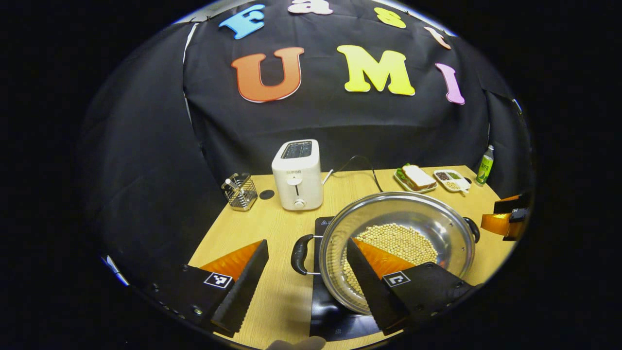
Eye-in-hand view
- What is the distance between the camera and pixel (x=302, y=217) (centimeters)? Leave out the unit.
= 39.4
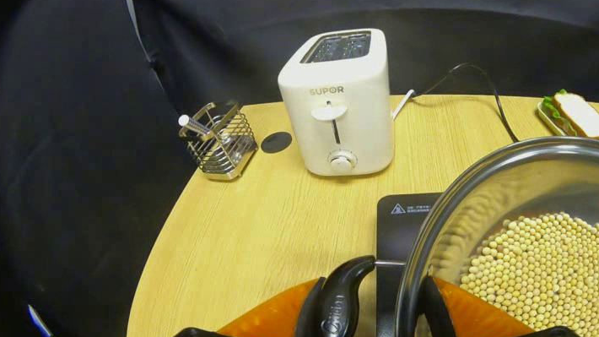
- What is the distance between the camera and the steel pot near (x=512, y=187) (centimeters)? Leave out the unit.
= 13.9
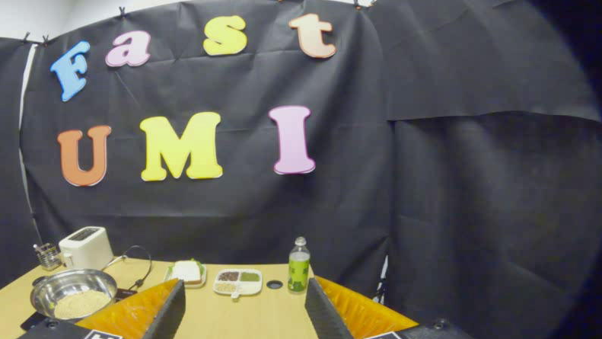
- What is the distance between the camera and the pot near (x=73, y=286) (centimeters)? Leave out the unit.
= 39.4
